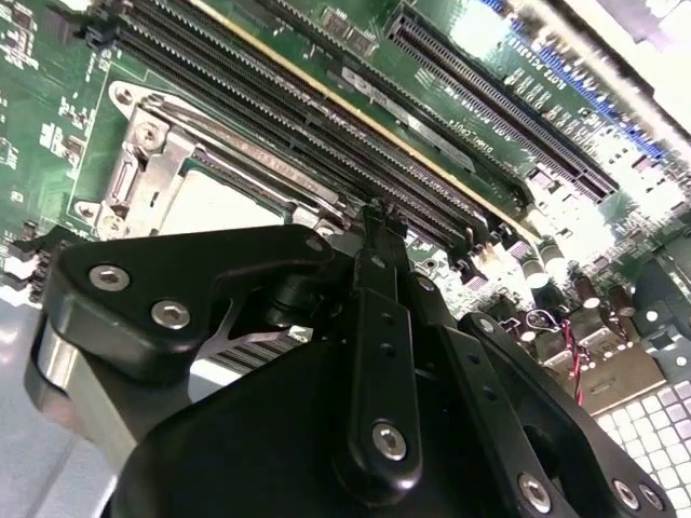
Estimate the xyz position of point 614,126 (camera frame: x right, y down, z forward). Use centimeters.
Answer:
(8.5, -4.1, 13.3)

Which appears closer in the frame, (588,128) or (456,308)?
(588,128)

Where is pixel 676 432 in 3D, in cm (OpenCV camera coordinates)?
(11.6, 6.1, 14.7)

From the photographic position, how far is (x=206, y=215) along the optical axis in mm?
157

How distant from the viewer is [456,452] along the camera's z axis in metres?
0.075

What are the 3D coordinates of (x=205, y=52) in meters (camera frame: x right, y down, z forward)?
(-0.041, -0.060, 0.125)

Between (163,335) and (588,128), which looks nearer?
(163,335)

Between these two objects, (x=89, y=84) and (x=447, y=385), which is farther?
(x=89, y=84)

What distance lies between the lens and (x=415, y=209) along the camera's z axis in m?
0.157

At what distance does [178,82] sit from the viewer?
5.17 inches

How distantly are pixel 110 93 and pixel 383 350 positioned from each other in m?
0.122

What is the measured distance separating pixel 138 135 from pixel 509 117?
0.117m

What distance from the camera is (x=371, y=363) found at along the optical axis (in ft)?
0.254

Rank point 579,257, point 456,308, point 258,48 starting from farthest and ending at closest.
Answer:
point 456,308
point 579,257
point 258,48

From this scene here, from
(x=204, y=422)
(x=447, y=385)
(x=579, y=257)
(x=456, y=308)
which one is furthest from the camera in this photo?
(x=456, y=308)

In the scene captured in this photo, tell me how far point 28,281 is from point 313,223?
126mm

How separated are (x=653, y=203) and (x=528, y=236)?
0.049m

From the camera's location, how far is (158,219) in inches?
6.35

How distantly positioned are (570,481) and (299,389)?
5.7cm

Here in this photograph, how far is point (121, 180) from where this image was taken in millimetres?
152

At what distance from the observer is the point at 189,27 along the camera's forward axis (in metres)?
0.120

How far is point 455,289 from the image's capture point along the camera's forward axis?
0.599ft

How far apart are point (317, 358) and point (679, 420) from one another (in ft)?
0.469
